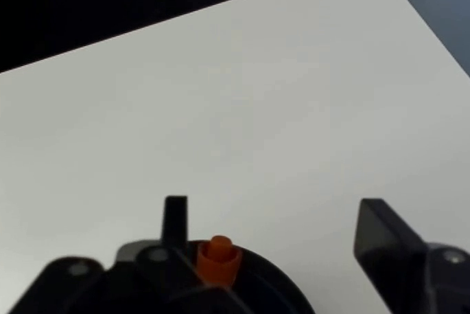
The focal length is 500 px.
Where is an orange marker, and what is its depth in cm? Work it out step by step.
Location: (220, 255)
Edges: (197, 256), (239, 264)
Size in the image = sqrt((239 - 197)^2 + (264 - 256)^2) = 43 px
True size ≈ 1.8 cm
Distance = focal length * true size / size in the image = 500 * 1.8 / 43 = 20.9 cm
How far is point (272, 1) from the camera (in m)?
0.409
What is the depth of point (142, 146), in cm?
34.1
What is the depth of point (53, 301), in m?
0.104
